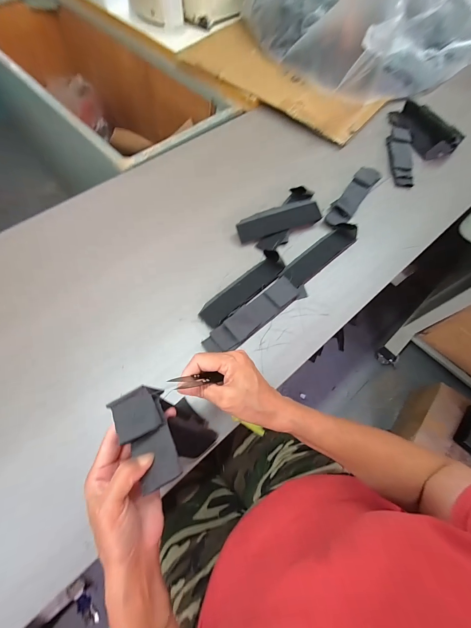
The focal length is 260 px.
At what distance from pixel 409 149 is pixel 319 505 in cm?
81.1

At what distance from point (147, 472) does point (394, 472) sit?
0.871 ft

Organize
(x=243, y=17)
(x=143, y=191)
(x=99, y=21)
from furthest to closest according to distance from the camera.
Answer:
(x=99, y=21), (x=243, y=17), (x=143, y=191)

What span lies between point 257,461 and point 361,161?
0.727 m

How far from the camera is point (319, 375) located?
115.3 cm

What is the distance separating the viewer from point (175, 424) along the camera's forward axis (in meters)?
0.298

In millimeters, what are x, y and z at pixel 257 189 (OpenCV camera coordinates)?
(50, -292, 605)

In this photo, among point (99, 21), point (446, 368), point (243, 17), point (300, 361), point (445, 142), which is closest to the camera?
point (300, 361)

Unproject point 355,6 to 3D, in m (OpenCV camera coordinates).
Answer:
(0.281, -0.722, 0.608)

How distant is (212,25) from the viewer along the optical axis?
86.9 cm

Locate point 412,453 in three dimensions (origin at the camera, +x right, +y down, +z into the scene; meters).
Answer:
(0.204, 0.160, 0.298)

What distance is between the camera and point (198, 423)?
346 mm

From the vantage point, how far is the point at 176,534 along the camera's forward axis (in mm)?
416

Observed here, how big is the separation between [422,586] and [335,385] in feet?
3.322

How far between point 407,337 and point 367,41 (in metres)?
0.936

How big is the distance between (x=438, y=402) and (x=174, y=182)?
112.9 cm

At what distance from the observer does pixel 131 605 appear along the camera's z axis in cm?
22.6

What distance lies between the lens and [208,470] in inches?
19.83

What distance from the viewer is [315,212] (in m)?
0.563

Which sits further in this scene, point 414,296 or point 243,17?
point 414,296

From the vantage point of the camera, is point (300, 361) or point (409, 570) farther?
point (300, 361)

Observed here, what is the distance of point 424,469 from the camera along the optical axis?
0.942ft

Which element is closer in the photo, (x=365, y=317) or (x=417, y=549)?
(x=417, y=549)
